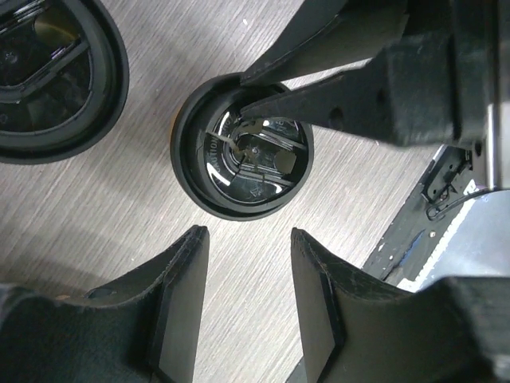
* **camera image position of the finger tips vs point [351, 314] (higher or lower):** higher
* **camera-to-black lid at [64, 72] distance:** 13.0cm
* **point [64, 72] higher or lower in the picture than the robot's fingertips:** higher
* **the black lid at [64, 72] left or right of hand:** left
